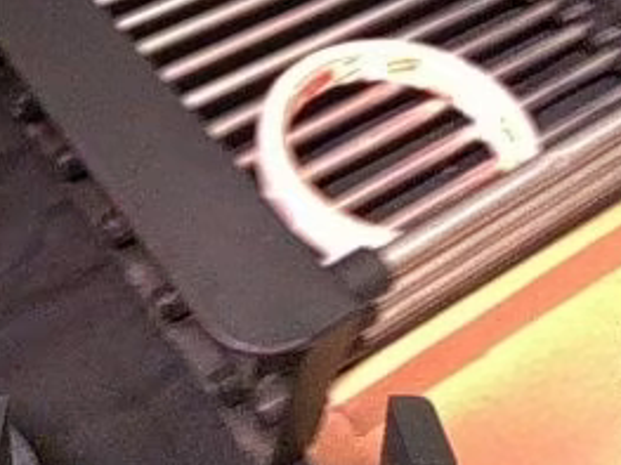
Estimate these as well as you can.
Question: What depth does the camera see the point at (260, 128) at?
Answer: 12.3 in

Question: What's the camera depth reading for the point at (471, 185)?
Answer: 12.7 in

Question: depth from camera for the point at (480, 390)
Answer: 11.6 in

Question: distance from camera to the point at (619, 24)?
Answer: 15.1 in

Question: depth of the point at (159, 343)
Answer: 11.3 in

Question: What is the true 3D distance from the point at (471, 185) to the point at (260, 128)?
Answer: 2.9 in

Question: Depth reading at the point at (232, 121)?
Answer: 12.9 in

Question: From where this photo was taken, how far away is the point at (400, 86)?
Answer: 13.6 in

